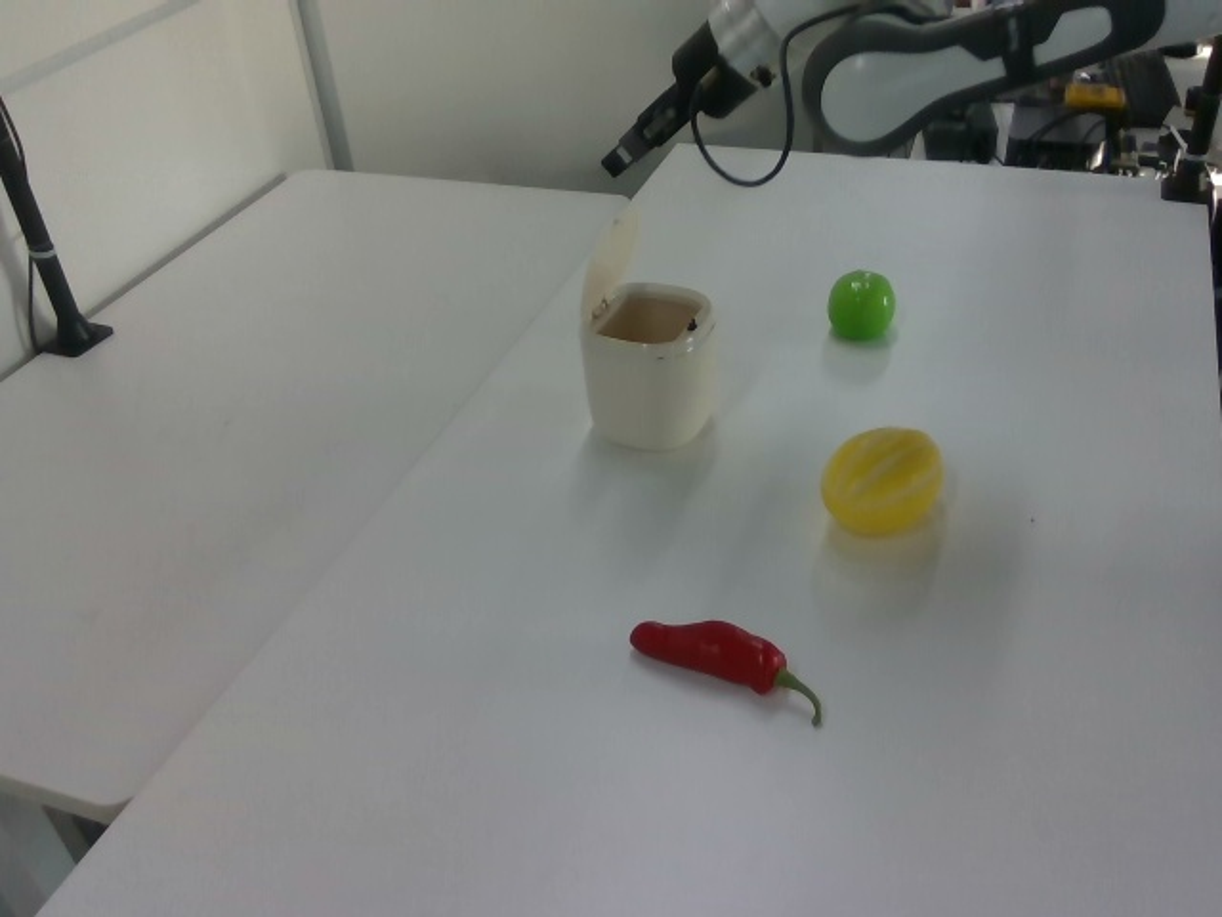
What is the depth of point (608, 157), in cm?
113.6
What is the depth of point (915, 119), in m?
0.886
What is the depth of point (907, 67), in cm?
86.5
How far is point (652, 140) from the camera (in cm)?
104.5
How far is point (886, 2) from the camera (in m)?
0.933
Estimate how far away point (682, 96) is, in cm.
103.6
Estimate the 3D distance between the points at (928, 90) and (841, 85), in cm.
6.5
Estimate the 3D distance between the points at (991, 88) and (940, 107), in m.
0.039
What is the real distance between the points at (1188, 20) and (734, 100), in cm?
36.5
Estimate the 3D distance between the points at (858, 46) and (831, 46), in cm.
2.5
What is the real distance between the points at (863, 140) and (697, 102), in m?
0.190
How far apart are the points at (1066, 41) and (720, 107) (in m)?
0.308
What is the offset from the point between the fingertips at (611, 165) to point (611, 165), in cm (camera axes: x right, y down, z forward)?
0.0, 0.4, -1.6
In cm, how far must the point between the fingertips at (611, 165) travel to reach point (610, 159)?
1.9
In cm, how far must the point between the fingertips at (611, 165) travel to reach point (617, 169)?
1.9
